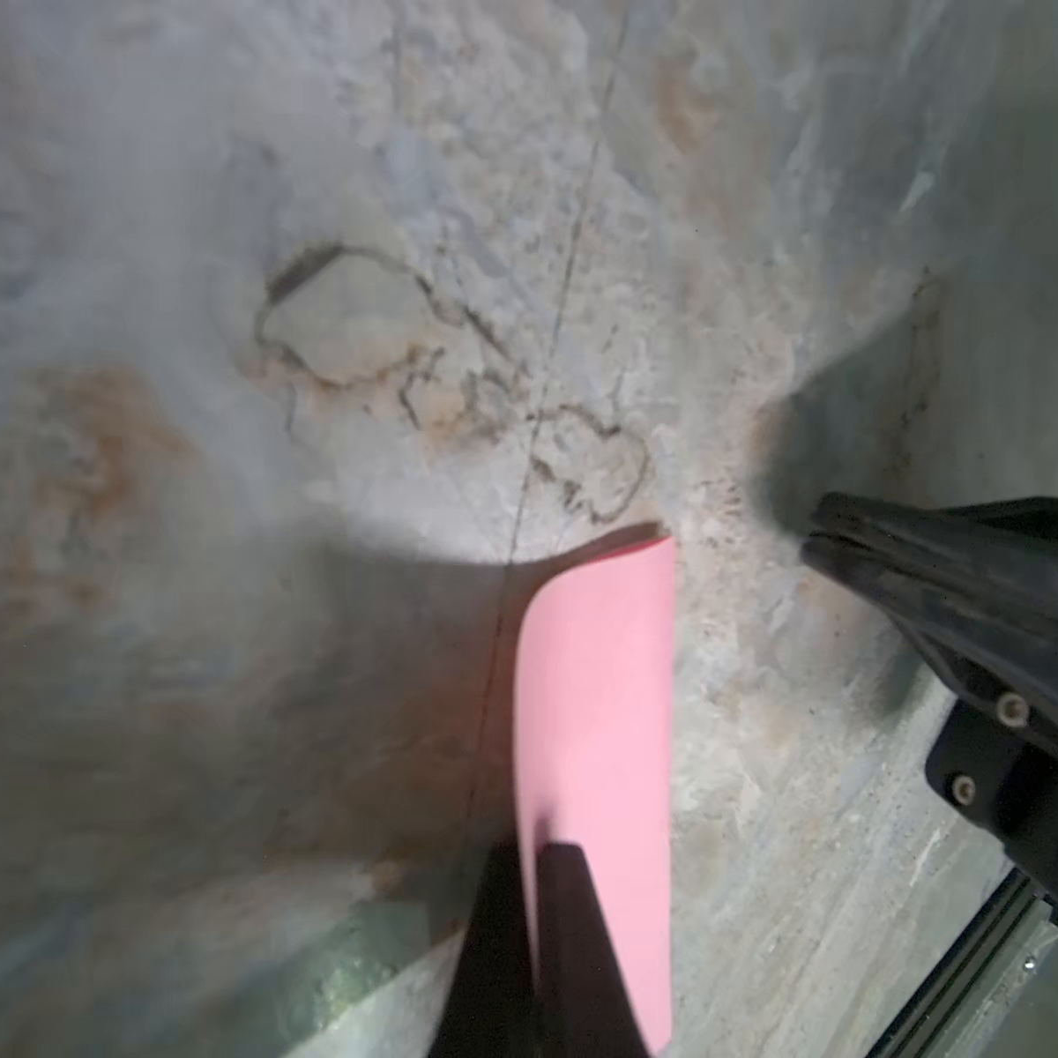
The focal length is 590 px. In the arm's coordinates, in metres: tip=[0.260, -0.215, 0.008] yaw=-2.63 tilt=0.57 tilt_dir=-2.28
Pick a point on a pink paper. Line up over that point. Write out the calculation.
Pink paper: pixel (594, 655)
Spot straight below the gripper: (521, 854)
Gap right in the image ≈ 0.013 m
Gap up in the image ≈ 0.032 m
Image right, in the arm's axes = (cos(yaw), sin(yaw)) = (cos(-2.63), sin(-2.63)) = (-0.872, -0.490)
Image up, in the arm's axes = (-sin(yaw), cos(yaw)) = (0.490, -0.872)
Move = gap right × image right + gap up × image up = 0.013 × (-0.872, -0.490) + 0.032 × (0.490, -0.872) = (0.004, -0.034) m
Goal = tip + move = (0.260, -0.215) + (0.004, -0.034) = (0.264, -0.249) m
Length of the move = √(0.004² + (-0.034)²) = 0.034 m
Already lined up (within 0.02 m)? 0.034 ≥ 0.02, so no
